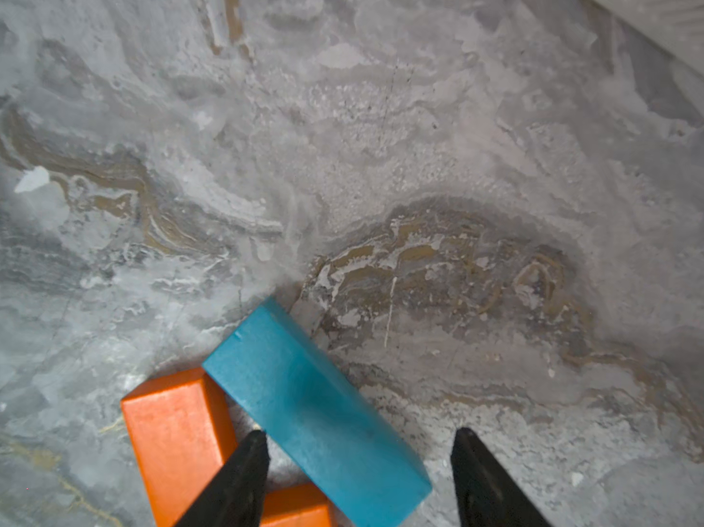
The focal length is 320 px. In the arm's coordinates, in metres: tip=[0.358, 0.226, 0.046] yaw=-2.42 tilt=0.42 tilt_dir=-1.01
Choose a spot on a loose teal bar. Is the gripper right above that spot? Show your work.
Loose teal bar: at (315, 414)
Where the gripper would land: (361, 412)
Error right in the image ≈ -0.016 m
Error up in the image ≈ 0.000 m
Image right, in the arm's axes = (cos(yaw), sin(yaw)) = (cos(-2.42), sin(-2.42)) = (-0.751, -0.661)
Image up, in the arm's axes = (-sin(yaw), cos(yaw)) = (0.661, -0.751)
Move = error right × image right + error up × image up = -0.016 × (-0.751, -0.661) + 0.000 × (0.661, -0.751) = (0.012, 0.011) m
Goal = tip + move = (0.358, 0.226) + (0.012, 0.011) = (0.370, 0.237) m
Distance to move = √(0.012² + 0.011²) = 0.016 m
Lined up (within 0.02 m)? 0.016 < 0.02, so yes
